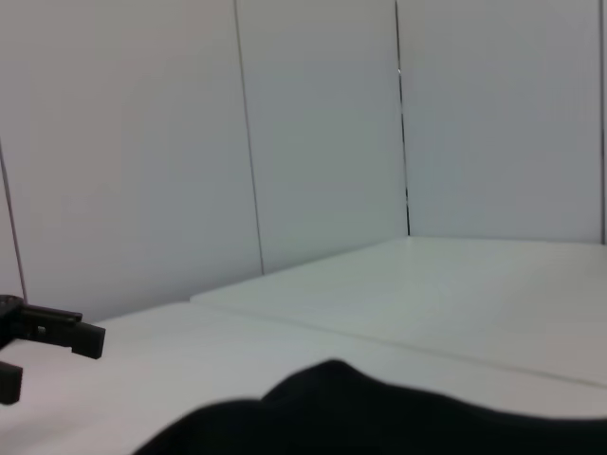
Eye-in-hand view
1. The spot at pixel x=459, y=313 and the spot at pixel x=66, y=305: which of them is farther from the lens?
The spot at pixel x=66, y=305.
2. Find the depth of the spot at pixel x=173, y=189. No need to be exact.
About 36 in.
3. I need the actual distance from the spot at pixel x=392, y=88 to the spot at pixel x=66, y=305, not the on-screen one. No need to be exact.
About 30 in.
